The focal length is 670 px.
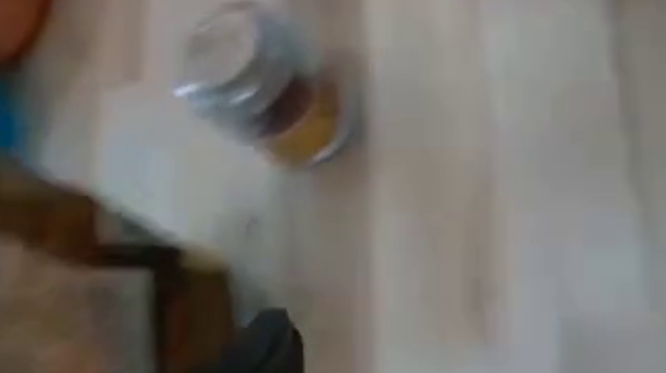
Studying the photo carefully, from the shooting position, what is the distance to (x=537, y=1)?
248 mm

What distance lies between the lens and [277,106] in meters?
0.230

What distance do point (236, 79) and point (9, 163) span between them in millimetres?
69

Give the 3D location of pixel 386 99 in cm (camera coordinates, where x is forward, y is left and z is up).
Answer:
(26.3, -2.2, 3.4)

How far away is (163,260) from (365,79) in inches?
4.14

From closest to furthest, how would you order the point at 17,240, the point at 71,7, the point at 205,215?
1. the point at 17,240
2. the point at 205,215
3. the point at 71,7

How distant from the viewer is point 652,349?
0.625 feet

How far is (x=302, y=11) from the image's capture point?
298 millimetres

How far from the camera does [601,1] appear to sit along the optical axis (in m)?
0.236

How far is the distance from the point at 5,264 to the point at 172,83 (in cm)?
15.5

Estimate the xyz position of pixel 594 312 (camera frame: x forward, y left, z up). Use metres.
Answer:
(0.202, -0.083, -0.040)

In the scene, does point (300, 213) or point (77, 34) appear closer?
point (300, 213)

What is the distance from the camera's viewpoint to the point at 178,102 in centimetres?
31.3

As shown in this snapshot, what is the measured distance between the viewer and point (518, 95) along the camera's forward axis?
0.782 ft

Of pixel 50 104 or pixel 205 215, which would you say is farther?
pixel 50 104

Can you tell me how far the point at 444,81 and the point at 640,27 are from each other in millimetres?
73

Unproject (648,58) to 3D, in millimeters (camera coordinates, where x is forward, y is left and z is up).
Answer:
(221, -109, 45)

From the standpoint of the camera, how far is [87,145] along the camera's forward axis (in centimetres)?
33.0

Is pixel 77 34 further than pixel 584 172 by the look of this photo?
Yes

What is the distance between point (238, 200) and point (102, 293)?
0.281 ft

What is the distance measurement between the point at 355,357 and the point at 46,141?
0.198 meters

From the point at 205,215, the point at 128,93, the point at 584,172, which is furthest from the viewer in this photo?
the point at 128,93

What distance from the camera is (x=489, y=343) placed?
0.702 feet
